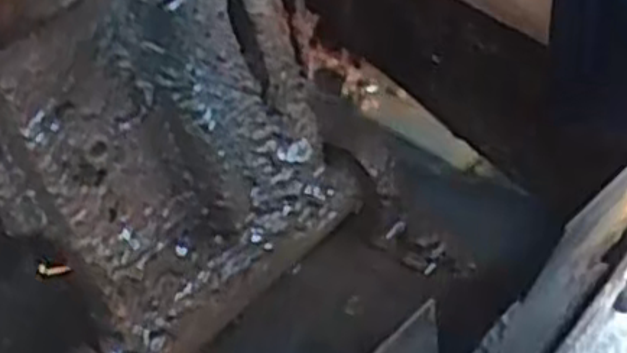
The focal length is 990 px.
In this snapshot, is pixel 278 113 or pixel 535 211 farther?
pixel 535 211

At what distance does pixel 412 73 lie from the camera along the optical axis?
2.102 feet

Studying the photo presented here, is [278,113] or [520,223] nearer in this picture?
[278,113]

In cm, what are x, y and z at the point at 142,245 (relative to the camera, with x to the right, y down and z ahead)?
(-8.2, 3.3, 47.7)

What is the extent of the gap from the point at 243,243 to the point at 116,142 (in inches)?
4.00

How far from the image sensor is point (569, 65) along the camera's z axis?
12.29 inches

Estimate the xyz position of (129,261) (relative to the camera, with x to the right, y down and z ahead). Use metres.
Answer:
(-0.088, 0.040, 0.473)

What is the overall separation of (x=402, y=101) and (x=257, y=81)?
185 mm

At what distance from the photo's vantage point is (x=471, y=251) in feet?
1.87

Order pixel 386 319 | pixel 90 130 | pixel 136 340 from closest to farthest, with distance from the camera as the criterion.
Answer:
pixel 90 130 < pixel 136 340 < pixel 386 319

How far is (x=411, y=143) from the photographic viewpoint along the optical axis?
0.68 metres

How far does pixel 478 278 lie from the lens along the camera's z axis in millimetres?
566

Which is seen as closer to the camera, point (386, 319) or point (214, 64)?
point (214, 64)

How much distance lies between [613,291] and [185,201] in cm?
21.7

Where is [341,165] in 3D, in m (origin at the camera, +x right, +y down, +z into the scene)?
(0.017, -0.006, 0.580)

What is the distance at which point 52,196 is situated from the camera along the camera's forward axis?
0.44 metres

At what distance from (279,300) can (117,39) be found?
0.649 ft

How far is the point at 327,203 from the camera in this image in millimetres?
558

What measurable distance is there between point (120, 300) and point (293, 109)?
5.40 inches

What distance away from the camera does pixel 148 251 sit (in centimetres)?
48.0

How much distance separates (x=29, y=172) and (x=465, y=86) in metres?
0.29

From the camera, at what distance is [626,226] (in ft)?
1.64

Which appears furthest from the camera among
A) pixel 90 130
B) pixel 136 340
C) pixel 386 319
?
pixel 386 319
